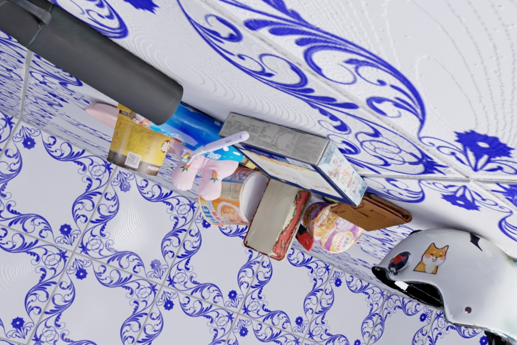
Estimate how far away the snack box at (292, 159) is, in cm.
82.7
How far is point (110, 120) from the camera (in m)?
1.235
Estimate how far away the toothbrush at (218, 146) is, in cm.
80.1
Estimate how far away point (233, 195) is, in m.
1.140
